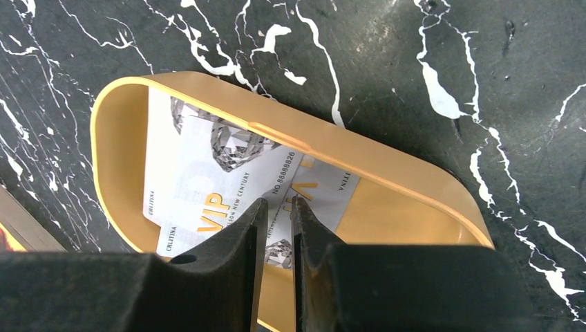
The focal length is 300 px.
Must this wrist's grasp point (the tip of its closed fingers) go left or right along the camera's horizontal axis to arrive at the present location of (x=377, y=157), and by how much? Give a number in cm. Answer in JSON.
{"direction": "right", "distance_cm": 4.0}

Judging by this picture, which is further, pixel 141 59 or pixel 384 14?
pixel 141 59

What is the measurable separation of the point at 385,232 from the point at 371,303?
0.425ft

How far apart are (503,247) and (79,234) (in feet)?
1.070

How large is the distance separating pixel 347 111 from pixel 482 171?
64mm

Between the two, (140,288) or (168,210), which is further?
(168,210)

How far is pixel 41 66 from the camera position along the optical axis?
20.6 cm

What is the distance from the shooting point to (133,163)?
168 millimetres

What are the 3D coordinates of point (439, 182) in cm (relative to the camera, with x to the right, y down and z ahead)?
(5.4, 0.5, 11.0)

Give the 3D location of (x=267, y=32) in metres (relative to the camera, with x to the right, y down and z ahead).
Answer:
(-0.012, -0.064, 0.139)

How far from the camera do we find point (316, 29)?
5.14 inches

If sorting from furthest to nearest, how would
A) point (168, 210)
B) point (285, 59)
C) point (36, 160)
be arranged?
point (36, 160)
point (168, 210)
point (285, 59)

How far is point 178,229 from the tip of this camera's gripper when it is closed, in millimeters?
61

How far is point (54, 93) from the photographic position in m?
0.212

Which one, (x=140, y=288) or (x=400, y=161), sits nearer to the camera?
(x=140, y=288)

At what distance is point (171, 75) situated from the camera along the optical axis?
0.444ft

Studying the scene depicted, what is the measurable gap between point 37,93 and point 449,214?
27.8 centimetres

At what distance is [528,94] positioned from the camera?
111mm

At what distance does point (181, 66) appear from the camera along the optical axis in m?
0.163

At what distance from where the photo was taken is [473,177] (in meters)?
0.130

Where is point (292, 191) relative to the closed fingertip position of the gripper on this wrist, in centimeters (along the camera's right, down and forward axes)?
(0.7, -0.6, 0.1)

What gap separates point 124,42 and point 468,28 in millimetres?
176

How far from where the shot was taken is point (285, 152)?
5.48 inches

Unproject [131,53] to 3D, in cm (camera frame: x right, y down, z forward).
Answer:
(-9.4, -6.7, 17.3)

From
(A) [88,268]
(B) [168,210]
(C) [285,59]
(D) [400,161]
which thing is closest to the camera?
(A) [88,268]

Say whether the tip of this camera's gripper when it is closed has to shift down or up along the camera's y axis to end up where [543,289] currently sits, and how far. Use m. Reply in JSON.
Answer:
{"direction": "down", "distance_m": 0.038}

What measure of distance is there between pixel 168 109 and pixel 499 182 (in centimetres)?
15.0
